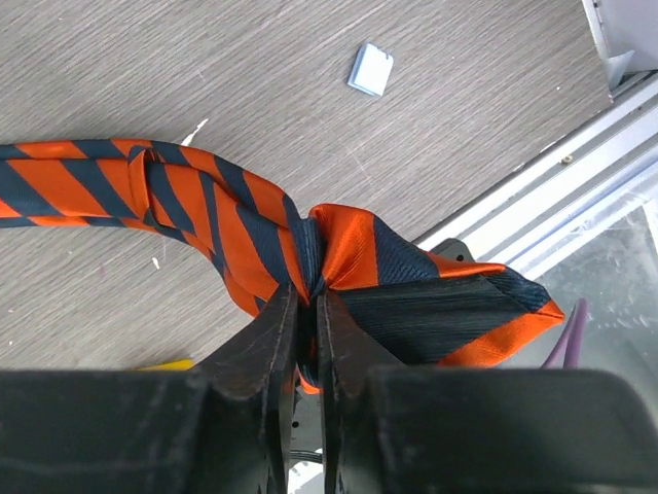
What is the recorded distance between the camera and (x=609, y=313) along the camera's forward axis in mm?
408

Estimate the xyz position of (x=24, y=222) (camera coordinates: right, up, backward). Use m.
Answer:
(-0.188, 0.015, -0.266)

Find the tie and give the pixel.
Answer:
(412, 279)

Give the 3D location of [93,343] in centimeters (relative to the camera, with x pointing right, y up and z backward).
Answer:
(-16.6, -6.8, -30.5)

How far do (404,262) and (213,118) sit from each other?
0.193 meters

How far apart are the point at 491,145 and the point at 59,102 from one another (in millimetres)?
294

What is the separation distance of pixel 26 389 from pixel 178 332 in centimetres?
30.3

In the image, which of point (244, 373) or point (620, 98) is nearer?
point (244, 373)

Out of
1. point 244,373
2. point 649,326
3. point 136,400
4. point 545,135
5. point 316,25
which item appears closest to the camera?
point 136,400

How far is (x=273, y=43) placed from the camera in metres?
0.279

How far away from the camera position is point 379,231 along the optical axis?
14.5cm

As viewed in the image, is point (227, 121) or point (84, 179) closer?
point (84, 179)

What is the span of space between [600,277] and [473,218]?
141mm

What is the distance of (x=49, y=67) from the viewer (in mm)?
253

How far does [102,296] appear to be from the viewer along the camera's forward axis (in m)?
0.298

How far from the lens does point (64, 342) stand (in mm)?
300

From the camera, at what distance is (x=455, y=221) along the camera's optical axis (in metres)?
0.348

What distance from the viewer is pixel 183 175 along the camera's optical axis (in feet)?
0.784
